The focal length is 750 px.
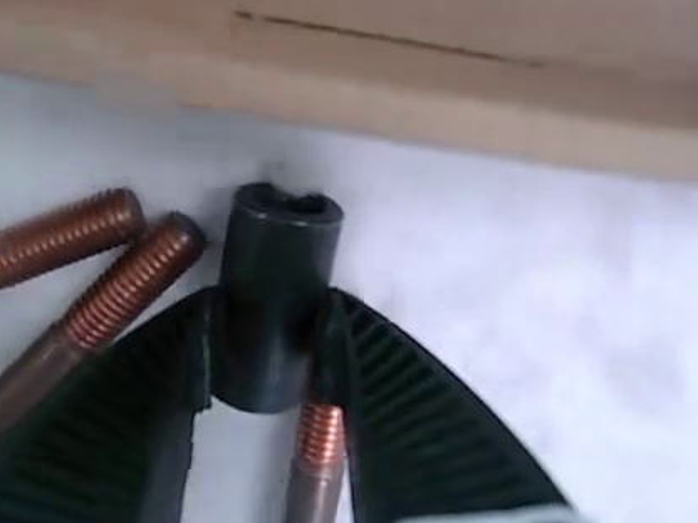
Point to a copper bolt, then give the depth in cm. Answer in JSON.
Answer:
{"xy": [312, 491], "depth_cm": 13.3}

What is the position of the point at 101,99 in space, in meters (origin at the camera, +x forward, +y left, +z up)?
(0.113, 0.038, 0.025)

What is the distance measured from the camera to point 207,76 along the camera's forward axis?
7.2cm

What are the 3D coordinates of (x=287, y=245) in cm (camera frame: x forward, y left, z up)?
(11.2, 0.9, 0.2)

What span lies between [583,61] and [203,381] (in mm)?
73

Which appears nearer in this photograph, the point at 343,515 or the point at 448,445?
the point at 448,445

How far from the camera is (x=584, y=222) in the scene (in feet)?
0.38

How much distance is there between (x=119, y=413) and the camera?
98 mm

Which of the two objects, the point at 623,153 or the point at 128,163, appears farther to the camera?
the point at 128,163

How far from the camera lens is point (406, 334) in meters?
0.11

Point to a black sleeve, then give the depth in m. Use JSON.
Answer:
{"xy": [276, 290], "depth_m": 0.116}

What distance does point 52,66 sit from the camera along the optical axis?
72 mm

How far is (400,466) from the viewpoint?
9.2 centimetres

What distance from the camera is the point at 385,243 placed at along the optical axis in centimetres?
12.0

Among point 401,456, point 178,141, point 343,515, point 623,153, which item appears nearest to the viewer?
point 623,153

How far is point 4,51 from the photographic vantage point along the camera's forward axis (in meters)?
0.07

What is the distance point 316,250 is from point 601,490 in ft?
0.21

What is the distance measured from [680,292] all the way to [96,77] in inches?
3.65

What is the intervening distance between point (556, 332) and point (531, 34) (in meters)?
0.05
